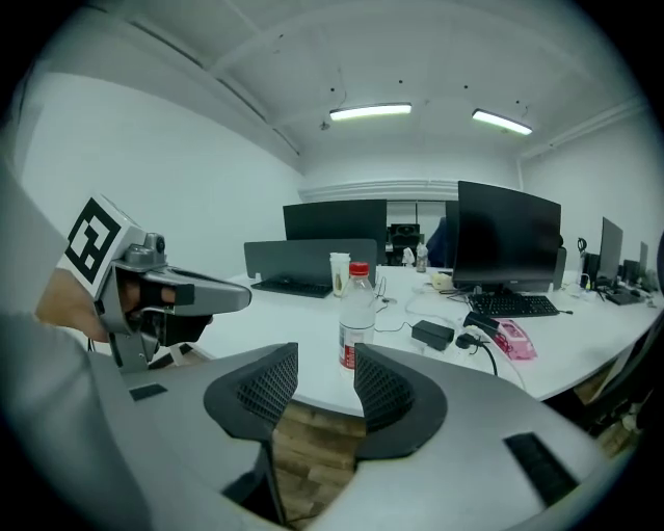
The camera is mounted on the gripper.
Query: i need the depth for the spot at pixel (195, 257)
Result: Approx. 50.4in.
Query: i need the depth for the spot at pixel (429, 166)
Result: Approx. 99.0in.
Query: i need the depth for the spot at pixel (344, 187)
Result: Approx. 112.2in.
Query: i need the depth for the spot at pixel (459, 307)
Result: Approx. 20.6in.
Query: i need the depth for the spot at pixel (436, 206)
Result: Approx. 108.9in.
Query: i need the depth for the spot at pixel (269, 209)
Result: Approx. 91.1in.
